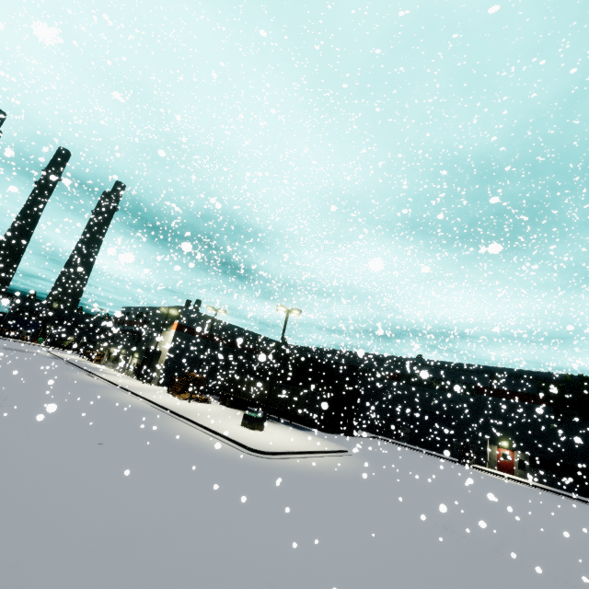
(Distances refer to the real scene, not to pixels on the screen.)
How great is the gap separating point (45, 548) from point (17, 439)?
24.7 ft

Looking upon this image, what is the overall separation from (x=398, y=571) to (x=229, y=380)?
1337 inches

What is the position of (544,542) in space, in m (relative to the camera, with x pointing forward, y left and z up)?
(13.06, -11.08, -11.00)

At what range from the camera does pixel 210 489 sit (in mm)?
10617

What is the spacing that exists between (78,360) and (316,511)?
55.1 meters

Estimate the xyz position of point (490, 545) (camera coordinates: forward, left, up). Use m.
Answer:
(11.34, -7.53, -9.66)

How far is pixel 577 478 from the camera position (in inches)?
1086

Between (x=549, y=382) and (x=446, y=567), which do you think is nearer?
(x=446, y=567)

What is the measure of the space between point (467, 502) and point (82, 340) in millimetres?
83191

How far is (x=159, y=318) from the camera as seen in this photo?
44.8 metres

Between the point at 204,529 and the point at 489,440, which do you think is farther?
the point at 489,440

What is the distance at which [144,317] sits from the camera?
47.9 meters

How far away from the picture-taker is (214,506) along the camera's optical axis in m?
9.36

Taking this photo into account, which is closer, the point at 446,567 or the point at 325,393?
the point at 446,567

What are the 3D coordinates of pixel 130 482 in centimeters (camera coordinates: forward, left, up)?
(969, 540, -619)

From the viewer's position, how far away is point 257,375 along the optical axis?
142 feet

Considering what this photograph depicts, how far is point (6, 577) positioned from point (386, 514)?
39.1 ft

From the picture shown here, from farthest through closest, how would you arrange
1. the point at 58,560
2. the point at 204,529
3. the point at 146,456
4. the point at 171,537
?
the point at 146,456, the point at 204,529, the point at 171,537, the point at 58,560

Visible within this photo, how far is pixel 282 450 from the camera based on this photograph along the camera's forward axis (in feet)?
58.6

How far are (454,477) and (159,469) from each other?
23178 millimetres

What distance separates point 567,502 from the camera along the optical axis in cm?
2366

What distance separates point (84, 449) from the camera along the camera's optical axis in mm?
11648

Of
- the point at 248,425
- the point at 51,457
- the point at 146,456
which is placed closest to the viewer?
the point at 51,457
